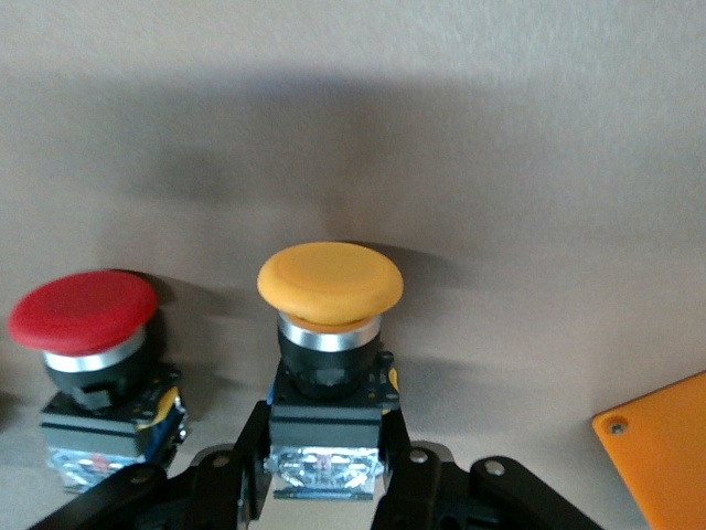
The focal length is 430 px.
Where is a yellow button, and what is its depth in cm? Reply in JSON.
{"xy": [324, 282], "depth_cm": 11.0}
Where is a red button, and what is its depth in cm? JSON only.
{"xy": [84, 314], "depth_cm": 12.2}
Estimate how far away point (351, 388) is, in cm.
12.2
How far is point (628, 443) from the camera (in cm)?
13.9
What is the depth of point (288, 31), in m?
0.110
